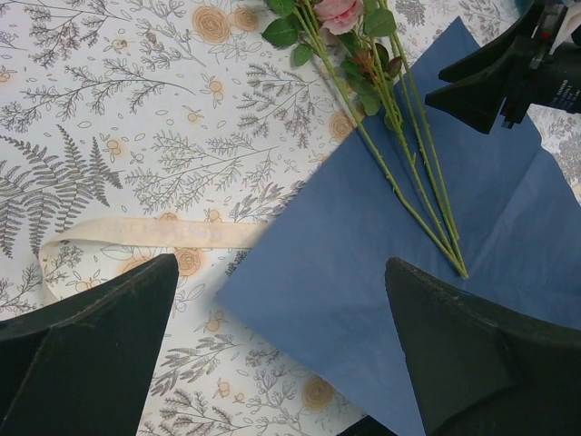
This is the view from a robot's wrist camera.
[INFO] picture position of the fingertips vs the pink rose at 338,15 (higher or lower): Lower.
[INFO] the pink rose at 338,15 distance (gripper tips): 347 millimeters.
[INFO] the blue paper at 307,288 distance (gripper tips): 240 millimeters.
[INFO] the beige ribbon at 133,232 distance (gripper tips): 211 millimeters.
